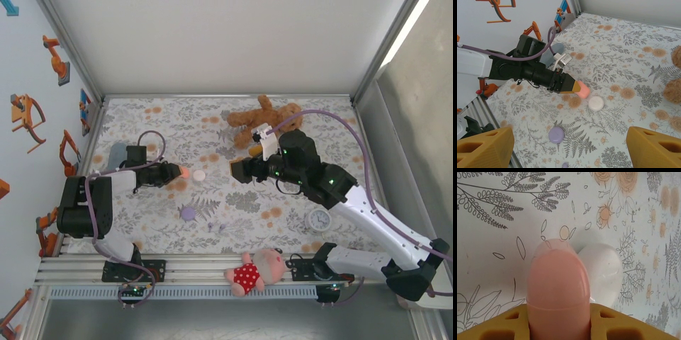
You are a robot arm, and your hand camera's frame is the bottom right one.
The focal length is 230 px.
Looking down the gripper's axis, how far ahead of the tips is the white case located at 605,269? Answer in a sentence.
Looking down the gripper's axis, the fingertips are behind the white case located at 605,269 by 5.2 centimetres.

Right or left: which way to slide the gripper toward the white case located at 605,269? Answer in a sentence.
To line up with the white case located at 605,269, the gripper must shift right.

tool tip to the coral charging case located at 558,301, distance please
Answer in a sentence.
From the end effector fingertips to the coral charging case located at 558,301 it is 2.7 centimetres.

